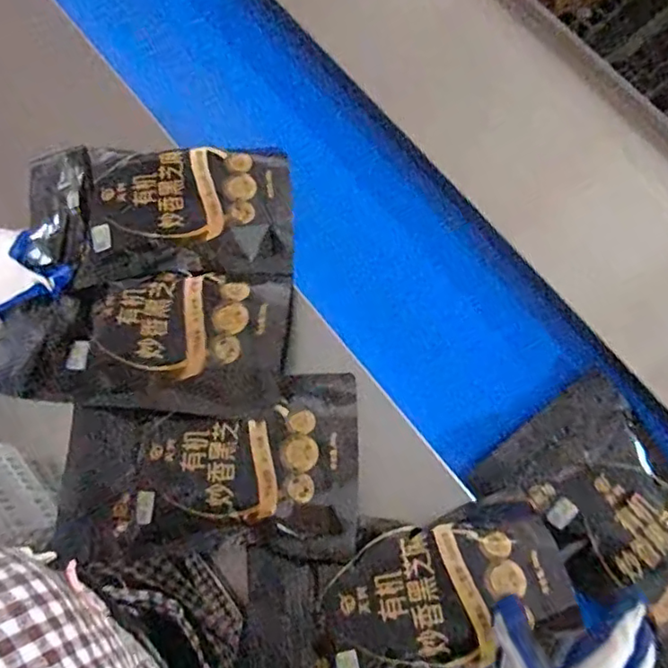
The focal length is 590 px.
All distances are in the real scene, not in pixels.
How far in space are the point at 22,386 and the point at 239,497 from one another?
216 millimetres

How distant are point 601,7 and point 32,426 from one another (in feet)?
5.51

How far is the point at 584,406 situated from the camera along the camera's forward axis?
0.58m

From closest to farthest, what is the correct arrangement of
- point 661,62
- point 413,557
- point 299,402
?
point 413,557 < point 299,402 < point 661,62

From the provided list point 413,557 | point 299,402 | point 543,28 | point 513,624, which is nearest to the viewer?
point 513,624

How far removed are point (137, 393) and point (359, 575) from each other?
243mm

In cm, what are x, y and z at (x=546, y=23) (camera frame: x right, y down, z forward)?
(23.7, -34.7, 65.9)

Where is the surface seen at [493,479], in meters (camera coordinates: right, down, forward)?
(0.150, 0.136, 0.555)

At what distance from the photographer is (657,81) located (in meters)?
1.45

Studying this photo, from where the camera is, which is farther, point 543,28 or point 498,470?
point 543,28

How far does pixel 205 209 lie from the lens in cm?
55.7

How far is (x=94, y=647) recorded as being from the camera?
0.26 metres

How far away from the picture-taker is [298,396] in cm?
53.2

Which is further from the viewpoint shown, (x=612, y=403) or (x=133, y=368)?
(x=612, y=403)

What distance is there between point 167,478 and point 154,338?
0.393 ft

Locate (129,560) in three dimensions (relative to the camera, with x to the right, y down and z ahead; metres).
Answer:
(-0.173, 0.192, 0.499)

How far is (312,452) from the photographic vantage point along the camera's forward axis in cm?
49.3

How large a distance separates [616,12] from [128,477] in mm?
1599

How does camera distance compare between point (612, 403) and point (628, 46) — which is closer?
point (612, 403)

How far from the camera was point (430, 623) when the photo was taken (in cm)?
44.7

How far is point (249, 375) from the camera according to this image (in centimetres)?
53.0

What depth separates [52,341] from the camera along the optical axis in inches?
21.19

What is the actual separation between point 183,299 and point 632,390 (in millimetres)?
439
